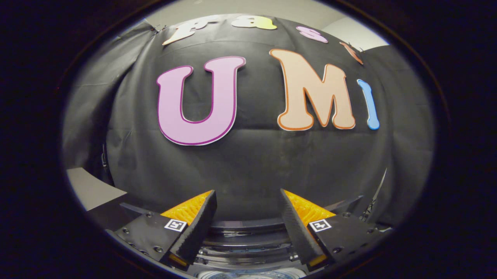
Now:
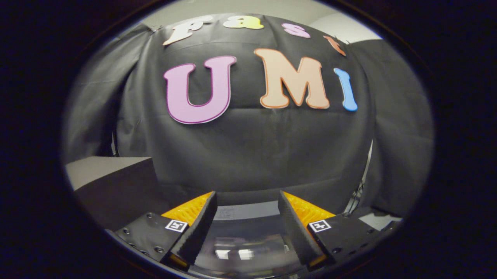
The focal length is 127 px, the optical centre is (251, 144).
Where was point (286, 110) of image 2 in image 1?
[308, 132]
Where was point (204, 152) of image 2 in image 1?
[201, 181]
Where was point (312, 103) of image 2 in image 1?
[339, 123]
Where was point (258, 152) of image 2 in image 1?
[269, 184]
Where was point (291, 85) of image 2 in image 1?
[315, 99]
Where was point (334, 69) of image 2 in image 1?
[357, 80]
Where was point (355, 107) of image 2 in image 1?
[377, 125]
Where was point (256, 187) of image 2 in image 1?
[263, 221]
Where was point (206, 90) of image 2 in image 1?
[205, 101]
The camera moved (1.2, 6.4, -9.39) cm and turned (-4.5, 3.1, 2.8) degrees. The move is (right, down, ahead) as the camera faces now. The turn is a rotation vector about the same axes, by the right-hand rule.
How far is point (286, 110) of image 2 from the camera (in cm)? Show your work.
Same point in image 1: (308, 132)
Lens distortion: too large to triangulate
Estimated depth: about 40.4 cm
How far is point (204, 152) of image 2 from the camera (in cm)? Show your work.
Same point in image 1: (201, 181)
Lens distortion: too large to triangulate
Estimated depth: about 39.9 cm
